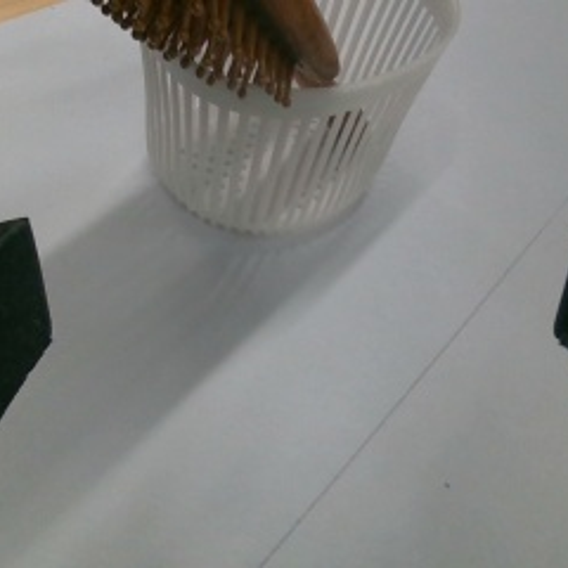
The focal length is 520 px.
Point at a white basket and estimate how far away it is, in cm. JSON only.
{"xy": [268, 166], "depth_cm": 20.7}
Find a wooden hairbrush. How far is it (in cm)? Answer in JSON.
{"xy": [254, 41], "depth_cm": 14.8}
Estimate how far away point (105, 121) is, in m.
0.27
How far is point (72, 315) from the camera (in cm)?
21.3
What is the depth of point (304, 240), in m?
0.26
